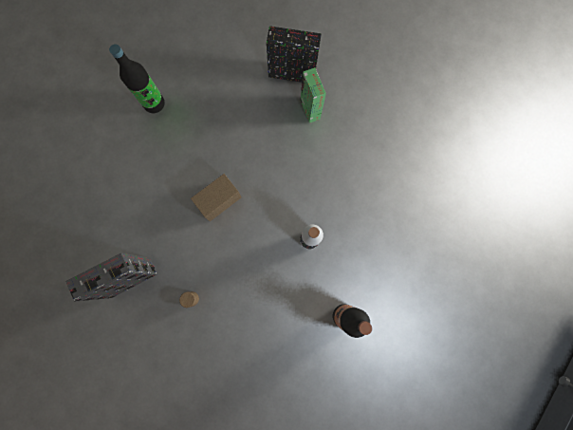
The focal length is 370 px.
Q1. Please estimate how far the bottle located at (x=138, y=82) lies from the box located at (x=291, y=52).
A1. roughly 47.1 cm

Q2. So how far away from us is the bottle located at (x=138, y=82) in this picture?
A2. roughly 108.4 cm

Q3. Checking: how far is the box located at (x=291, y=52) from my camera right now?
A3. roughly 113.7 cm

